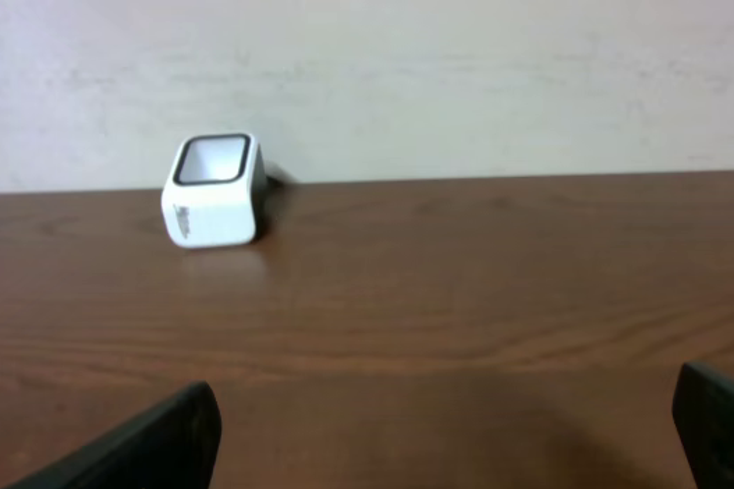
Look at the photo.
<question>Do we move right or left to line up with the small white box at (213, 190)?</question>
<answer>left</answer>
<question>Along the gripper's pointing direction, how far is the fingertip plane from the small white box at (213, 190) in cm?</question>
<answer>~35.9 cm</answer>
